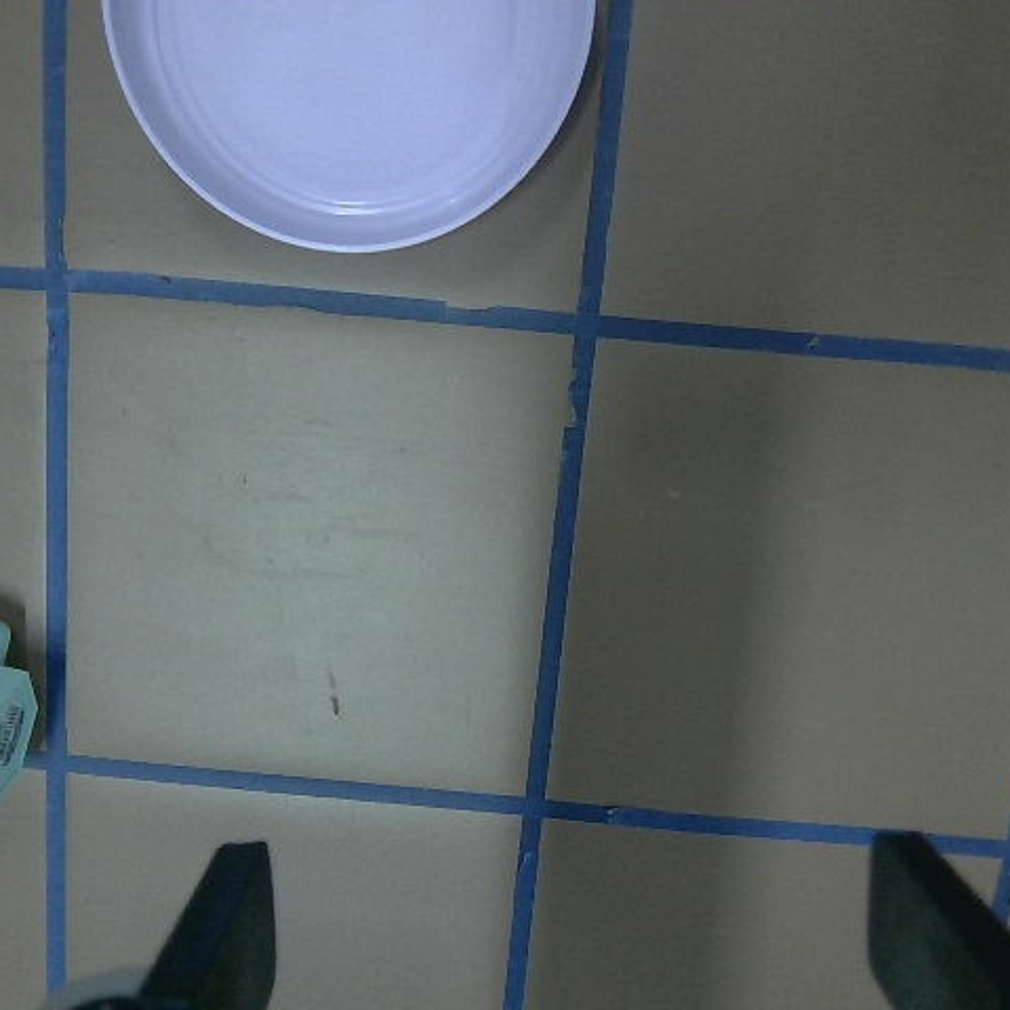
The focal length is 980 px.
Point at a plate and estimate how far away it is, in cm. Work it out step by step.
Location: (341, 125)
Edges: (142, 126), (558, 126)
Size in the image = 558 - 142 = 416 px
True size ≈ 17.2 cm
Distance = focal length · true size / size in the image = 980 · 17.2 / 416 = 40.5 cm
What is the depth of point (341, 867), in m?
0.498
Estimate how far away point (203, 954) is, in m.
0.114
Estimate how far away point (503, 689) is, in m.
0.477
